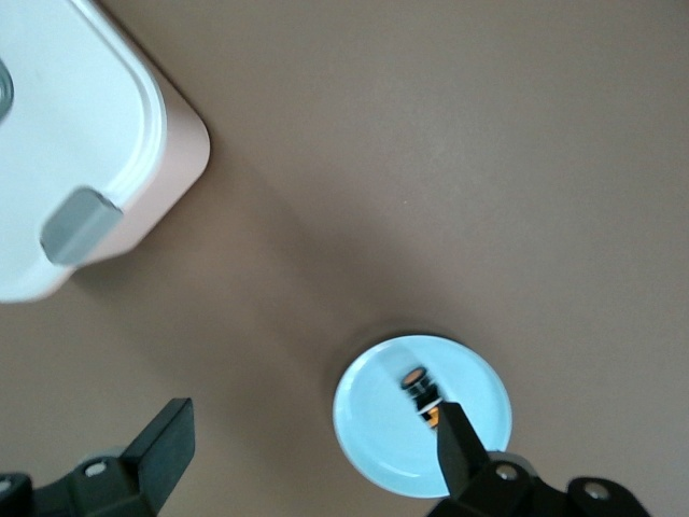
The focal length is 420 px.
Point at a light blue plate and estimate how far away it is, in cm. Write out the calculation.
Position in the image: (385, 441)
Opposite edges: (354, 464), (485, 360)
Apparent span = √((485 − 354)² + (464 − 360)²) = 167 px
Actual span ≈ 18.5 cm
Depth = focal length × actual span / apparent span = 420 × 18.5 / 167 = 46.5 cm
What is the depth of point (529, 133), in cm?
40.3
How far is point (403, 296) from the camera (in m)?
0.444
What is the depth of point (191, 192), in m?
0.462
